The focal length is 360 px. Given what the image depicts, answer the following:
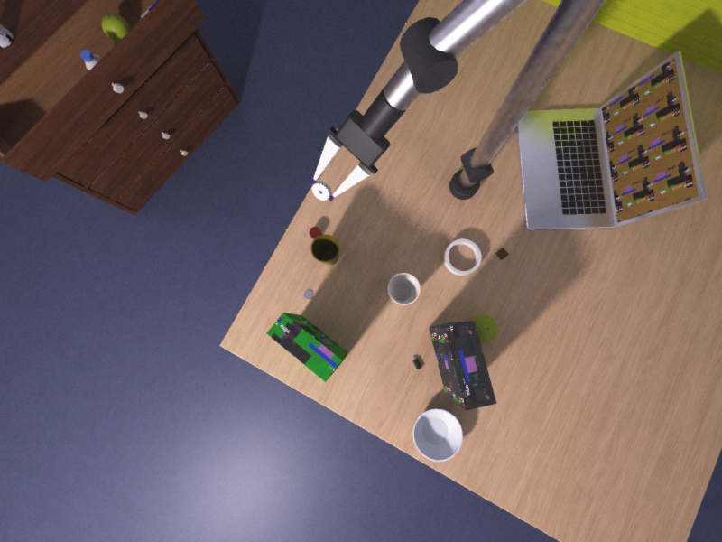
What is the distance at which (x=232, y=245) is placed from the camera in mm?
1707

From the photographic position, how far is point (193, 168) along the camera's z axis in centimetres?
177.5

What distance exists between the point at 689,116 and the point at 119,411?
2191 millimetres

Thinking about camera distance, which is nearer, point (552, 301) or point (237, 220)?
point (552, 301)

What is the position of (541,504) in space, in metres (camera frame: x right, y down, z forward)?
(0.424, 0.550, 0.841)

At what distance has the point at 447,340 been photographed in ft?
2.33

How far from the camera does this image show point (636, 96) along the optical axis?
2.854 feet

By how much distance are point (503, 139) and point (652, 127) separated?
1.444 feet

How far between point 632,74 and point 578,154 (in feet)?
0.99

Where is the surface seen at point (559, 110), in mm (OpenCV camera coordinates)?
(544, -440, 980)

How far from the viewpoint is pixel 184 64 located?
141.7cm

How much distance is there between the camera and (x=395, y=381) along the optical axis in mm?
896

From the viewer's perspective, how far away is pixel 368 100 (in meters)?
1.02

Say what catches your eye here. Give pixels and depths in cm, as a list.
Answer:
- box [462, 364]: 69.8 cm
- cup [326, 249]: 95.1 cm
- gear [321, 191]: 70.4 cm

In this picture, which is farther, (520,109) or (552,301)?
(552,301)

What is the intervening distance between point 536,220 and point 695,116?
541 millimetres

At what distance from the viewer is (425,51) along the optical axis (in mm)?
429

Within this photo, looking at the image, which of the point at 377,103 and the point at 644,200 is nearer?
the point at 377,103
